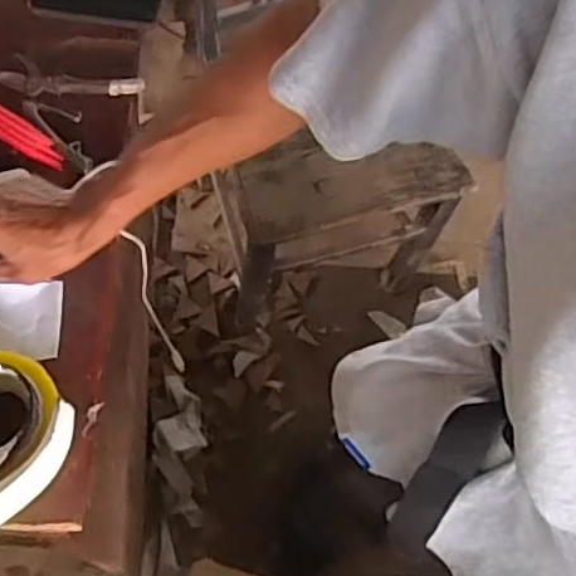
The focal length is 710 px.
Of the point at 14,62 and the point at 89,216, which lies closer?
the point at 89,216

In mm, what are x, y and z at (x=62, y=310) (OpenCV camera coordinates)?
(-222, 22, 680)

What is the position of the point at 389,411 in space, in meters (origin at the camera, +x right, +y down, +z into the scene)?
(0.073, 0.092, 0.569)

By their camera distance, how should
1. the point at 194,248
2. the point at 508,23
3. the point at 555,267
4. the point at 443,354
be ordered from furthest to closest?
the point at 194,248
the point at 443,354
the point at 555,267
the point at 508,23

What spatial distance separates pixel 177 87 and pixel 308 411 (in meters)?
0.865

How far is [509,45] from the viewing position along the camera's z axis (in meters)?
0.270

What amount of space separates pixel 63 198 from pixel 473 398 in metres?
0.347

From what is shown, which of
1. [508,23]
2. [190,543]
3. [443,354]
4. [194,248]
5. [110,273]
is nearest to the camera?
[508,23]

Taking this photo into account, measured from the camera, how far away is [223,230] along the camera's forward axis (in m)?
1.605

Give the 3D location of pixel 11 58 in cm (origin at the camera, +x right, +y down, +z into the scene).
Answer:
(-33.0, -27.4, 79.4)

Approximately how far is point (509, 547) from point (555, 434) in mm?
185

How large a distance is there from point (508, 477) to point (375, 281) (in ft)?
3.772

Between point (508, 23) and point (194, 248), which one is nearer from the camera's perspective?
point (508, 23)

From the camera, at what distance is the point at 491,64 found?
28.6cm

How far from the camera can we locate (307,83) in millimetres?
386

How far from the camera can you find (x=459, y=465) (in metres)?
0.496

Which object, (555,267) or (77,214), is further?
(77,214)

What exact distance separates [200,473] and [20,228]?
94.1 centimetres

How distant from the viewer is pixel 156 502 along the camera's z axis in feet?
4.468

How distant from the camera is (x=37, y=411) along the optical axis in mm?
589

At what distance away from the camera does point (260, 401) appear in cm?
148.0

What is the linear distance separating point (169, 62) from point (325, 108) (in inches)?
58.44

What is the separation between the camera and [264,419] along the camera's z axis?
4.812ft
